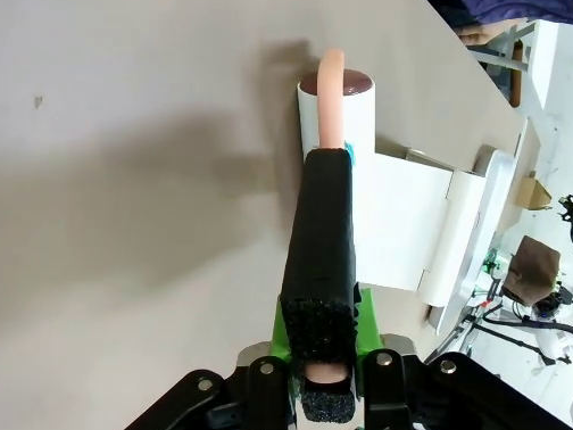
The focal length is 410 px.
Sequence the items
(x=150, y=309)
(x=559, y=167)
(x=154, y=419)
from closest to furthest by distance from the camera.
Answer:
(x=154, y=419) < (x=150, y=309) < (x=559, y=167)

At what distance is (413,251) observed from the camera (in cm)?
30.6

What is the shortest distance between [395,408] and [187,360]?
17.8 cm

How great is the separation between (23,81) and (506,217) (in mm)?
2421

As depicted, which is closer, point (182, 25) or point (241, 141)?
point (182, 25)

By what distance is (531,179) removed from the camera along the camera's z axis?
2309 mm

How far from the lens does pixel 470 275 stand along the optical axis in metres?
0.920

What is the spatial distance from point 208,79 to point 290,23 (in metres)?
0.061

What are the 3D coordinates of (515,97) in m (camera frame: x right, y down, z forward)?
(2.243, -1.167, 3.496)

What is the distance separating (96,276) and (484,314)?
279.9 cm

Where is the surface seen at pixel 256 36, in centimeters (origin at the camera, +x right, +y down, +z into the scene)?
(-1.6, -8.9, 19.3)

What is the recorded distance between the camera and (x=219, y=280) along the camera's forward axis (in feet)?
0.773

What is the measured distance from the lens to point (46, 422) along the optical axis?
163 millimetres

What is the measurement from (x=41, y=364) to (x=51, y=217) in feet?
0.230

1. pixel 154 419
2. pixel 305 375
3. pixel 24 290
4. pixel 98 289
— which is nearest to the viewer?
pixel 154 419

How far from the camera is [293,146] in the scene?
0.808 ft

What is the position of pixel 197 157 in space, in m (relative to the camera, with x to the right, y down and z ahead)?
(-0.043, -0.027, 0.193)

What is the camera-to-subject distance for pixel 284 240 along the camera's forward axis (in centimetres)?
27.3

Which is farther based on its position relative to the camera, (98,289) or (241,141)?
(241,141)

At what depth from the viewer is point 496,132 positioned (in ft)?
2.282

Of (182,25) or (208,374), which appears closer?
(208,374)

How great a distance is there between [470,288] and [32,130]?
100.3 centimetres

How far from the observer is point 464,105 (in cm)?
48.6
